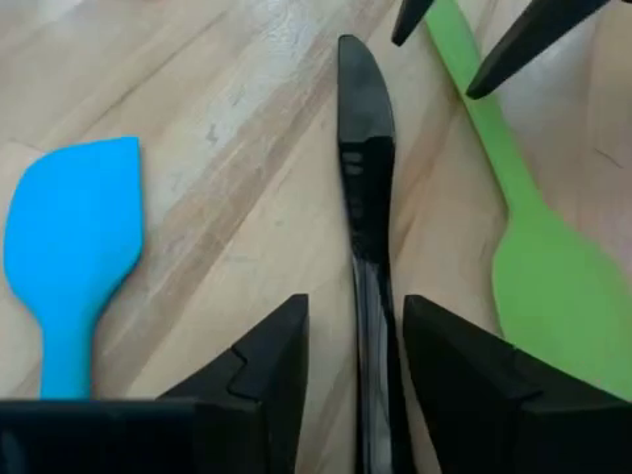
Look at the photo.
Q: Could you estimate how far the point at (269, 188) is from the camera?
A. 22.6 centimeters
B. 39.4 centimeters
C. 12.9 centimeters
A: C
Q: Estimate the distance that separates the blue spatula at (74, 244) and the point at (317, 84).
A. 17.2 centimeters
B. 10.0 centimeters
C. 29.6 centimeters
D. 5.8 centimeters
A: B
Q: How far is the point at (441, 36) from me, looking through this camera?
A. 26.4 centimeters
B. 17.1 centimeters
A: B
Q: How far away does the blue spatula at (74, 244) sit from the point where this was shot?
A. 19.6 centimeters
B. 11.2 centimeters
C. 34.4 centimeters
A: B
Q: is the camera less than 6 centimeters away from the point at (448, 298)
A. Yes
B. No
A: B
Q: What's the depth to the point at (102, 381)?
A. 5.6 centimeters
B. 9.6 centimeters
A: B
